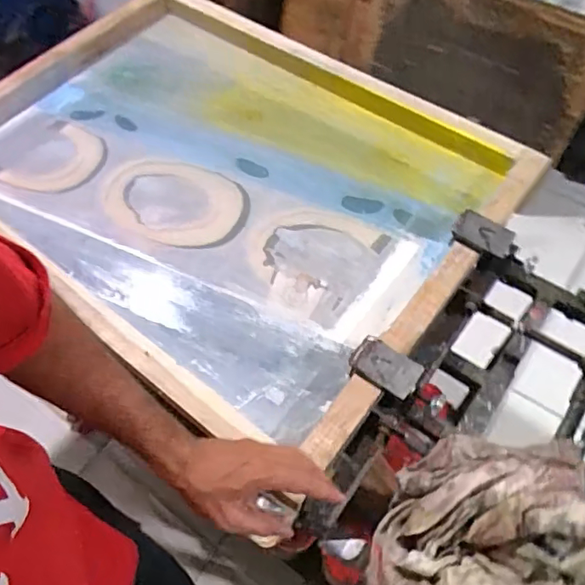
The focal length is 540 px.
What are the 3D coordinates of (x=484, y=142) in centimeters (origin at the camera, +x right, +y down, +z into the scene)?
(32.0, -25.1, 93.7)

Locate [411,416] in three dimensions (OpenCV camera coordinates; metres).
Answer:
(0.158, 0.166, 0.736)

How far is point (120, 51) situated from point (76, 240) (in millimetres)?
475

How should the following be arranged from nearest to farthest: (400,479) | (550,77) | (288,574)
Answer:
(400,479) → (288,574) → (550,77)

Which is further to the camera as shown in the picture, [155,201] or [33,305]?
[155,201]

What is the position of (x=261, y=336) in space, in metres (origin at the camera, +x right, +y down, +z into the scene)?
(-0.044, 0.061, 0.750)

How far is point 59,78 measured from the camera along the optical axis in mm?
1022

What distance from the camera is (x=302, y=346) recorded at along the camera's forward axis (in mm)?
745

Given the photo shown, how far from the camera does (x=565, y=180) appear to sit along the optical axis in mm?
1963

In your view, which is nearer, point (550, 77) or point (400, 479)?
point (400, 479)

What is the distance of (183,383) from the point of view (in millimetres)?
676

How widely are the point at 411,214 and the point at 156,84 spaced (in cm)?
55.7

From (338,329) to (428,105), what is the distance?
0.466m

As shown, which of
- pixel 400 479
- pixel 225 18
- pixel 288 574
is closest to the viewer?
pixel 400 479

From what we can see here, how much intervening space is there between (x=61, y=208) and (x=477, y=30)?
4.353ft

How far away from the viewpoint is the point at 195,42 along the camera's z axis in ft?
3.657

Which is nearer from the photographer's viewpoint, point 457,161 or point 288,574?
point 457,161

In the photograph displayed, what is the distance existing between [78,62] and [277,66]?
387 mm

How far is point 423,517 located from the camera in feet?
2.019

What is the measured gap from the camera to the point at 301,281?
80.1 cm

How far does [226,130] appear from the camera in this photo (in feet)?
3.229

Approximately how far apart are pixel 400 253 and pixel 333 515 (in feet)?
1.308

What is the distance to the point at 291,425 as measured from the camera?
2.237 feet
